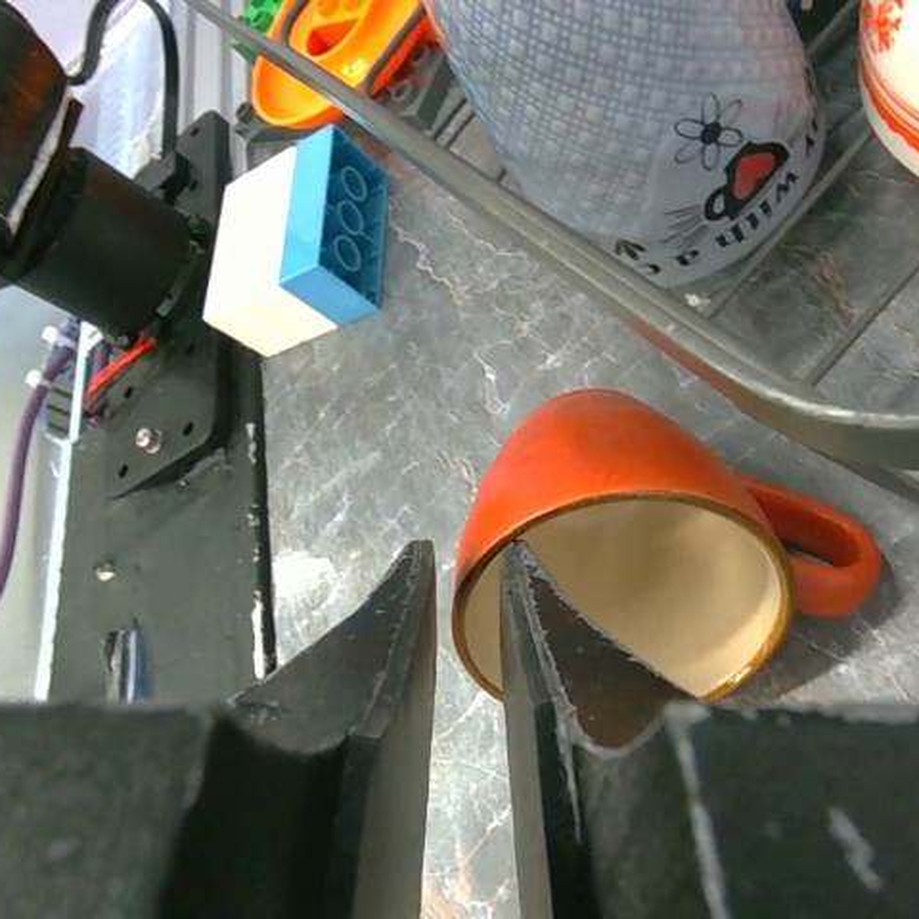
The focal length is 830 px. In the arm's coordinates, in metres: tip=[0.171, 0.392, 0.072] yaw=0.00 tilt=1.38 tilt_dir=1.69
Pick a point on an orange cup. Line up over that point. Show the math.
Orange cup: pixel (657, 535)
Where the gripper would land: (469, 556)
Error right in the picture: about 0.025 m
Error up in the picture: about 0.009 m
Picture right, in the arm's axes = (cos(yaw), sin(yaw)) = (cos(0.00), sin(0.00)) = (1.000, 0.000)
Picture up, in the arm's axes = (-sin(yaw), cos(yaw)) = (0.000, 1.000)
Move = error right * picture right + error up * picture up = 0.025 * (1.000, 0.000) + 0.009 * (0.000, 1.000) = (0.025, 0.009) m
Target = tip + move = (0.171, 0.392) + (0.025, 0.009) = (0.196, 0.401) m
Distance to move = sqrt(0.025^2 + 0.009^2) = 0.027 m
Already lined up (within 0.02 m)? 0.027 >= 0.02, so no
